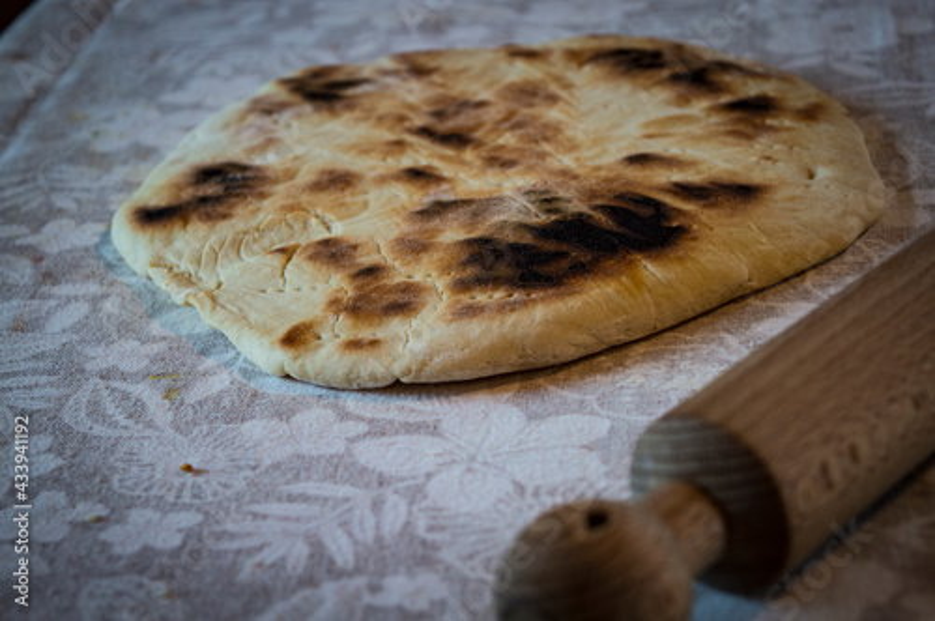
Can u tell how long the round flatbread at (494,204) is

roughly 9.4 in

Camera-to-round flatbread at (494,204) range?

roughly 19.0 in

